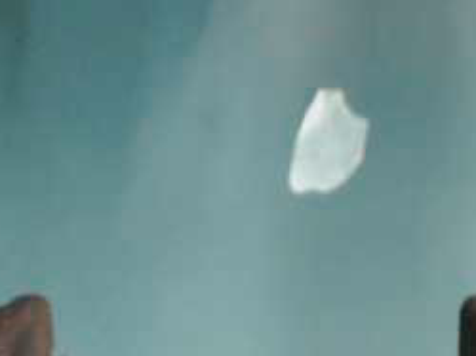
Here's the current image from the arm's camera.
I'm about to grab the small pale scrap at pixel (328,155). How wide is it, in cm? 1.2 cm.
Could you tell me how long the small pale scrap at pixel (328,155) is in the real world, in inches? 0.7 in.
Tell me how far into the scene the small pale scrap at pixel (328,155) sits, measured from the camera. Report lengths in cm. 20.9 cm.
